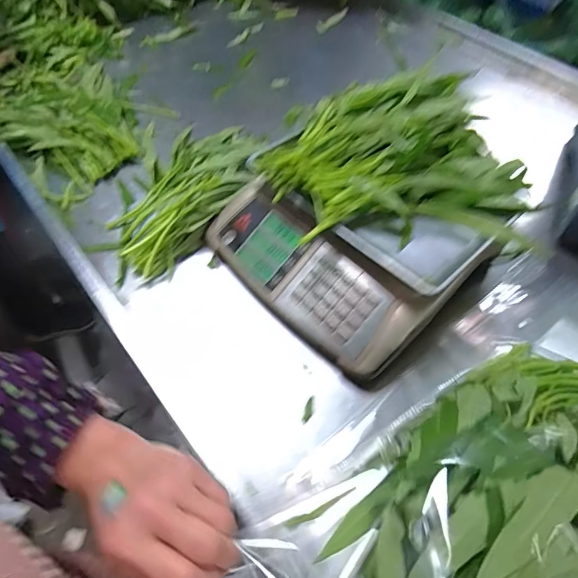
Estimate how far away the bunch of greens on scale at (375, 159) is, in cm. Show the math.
Edges: (251, 164), (524, 167)
Actual span: about 38.6 cm
Span in the image = sqrt((524 - 251)^2 + (167 - 164)^2) = 273 px
Focal length: about 430 px
Depth = focal length * actual span / span in the image = 430 * 38.6 / 273 = 60.8 cm
